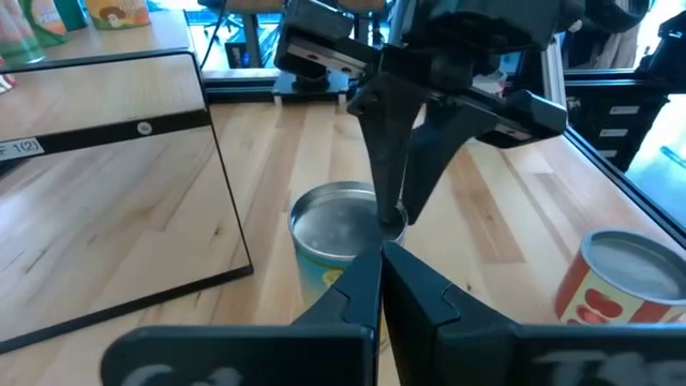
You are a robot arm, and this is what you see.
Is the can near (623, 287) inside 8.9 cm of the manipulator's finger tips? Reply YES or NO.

NO

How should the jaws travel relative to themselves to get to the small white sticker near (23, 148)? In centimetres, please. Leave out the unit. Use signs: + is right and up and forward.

(-17.9, 1.8, 8.0)

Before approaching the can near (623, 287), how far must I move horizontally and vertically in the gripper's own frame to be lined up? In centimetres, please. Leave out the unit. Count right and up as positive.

(15.2, -6.3)

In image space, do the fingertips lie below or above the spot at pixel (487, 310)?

above

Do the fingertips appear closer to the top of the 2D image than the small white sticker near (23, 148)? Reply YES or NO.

NO

